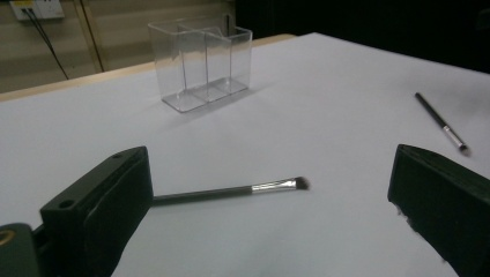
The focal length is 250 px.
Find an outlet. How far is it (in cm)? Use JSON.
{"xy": [45, 14], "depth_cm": 108.5}
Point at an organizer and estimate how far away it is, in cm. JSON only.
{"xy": [201, 45], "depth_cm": 29.7}
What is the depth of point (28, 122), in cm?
29.8
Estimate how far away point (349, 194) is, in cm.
22.3
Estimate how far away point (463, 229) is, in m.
0.063
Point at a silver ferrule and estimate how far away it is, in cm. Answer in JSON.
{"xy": [284, 185], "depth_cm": 23.0}
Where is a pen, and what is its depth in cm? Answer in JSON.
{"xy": [447, 129], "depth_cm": 31.1}
